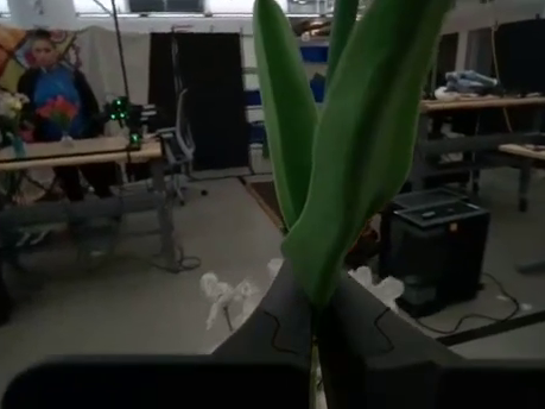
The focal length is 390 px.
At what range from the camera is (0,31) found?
12.861ft

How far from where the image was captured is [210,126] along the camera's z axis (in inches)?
191.86

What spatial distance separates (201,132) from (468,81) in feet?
10.057

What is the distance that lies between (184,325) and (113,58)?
143.60 inches

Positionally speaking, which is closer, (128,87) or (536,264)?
(536,264)

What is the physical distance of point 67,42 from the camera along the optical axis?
4159mm

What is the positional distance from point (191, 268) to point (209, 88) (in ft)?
8.914

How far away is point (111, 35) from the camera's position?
14.774 feet

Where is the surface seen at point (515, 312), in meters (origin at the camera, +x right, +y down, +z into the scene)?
(1.323, 0.585, 2.073)

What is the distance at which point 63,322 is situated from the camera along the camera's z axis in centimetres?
221.9

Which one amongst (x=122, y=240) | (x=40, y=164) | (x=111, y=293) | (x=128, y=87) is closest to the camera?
(x=40, y=164)

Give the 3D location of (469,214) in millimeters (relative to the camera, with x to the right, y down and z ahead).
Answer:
(1041, 54, 2032)

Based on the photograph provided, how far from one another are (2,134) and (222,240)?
5.505 ft

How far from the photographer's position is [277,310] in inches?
2.89

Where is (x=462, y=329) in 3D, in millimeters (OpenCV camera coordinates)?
(976, 644, 1966)

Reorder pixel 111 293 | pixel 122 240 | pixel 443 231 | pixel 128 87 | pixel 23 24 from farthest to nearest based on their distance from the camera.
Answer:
1. pixel 128 87
2. pixel 23 24
3. pixel 122 240
4. pixel 111 293
5. pixel 443 231

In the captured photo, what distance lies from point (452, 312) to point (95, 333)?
197.4cm

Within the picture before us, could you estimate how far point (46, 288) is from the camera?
2.588 metres

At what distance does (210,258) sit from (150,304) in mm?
649

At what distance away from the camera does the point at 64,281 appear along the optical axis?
268.5 centimetres

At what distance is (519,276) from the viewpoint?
2414 millimetres

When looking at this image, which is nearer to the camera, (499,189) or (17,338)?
(17,338)

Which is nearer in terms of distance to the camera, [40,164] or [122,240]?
[40,164]
